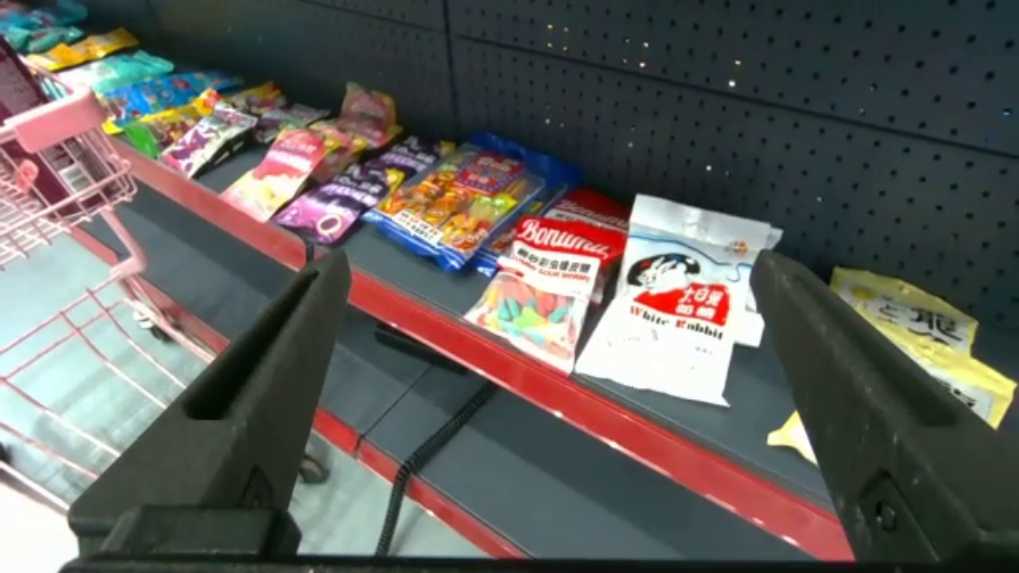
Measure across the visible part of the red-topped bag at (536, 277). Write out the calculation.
Physical size ≈ 11.0 cm
Edges: (500, 262), (590, 300)
Apparent size = √((590 − 500)² + (300 − 262)²) = 98 px
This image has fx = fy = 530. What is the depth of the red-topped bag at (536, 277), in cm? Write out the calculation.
Distance = focal length × physical size / apparent size = 530 × 11.0 / 98 = 59.5 cm
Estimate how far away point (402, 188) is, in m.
0.682
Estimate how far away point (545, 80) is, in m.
0.666
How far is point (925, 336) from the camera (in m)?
0.505
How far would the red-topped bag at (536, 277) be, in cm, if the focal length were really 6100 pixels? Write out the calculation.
Distance = focal length × physical size / apparent size = 6100 × 11.0 / 98 = 684.7 cm
